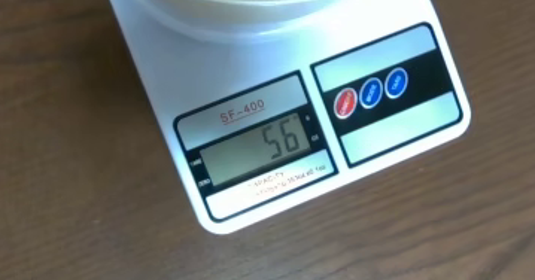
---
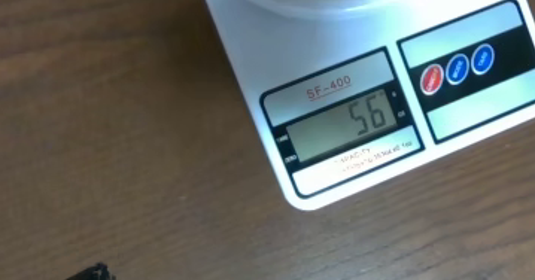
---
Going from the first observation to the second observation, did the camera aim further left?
yes
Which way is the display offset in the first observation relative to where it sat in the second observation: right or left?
left
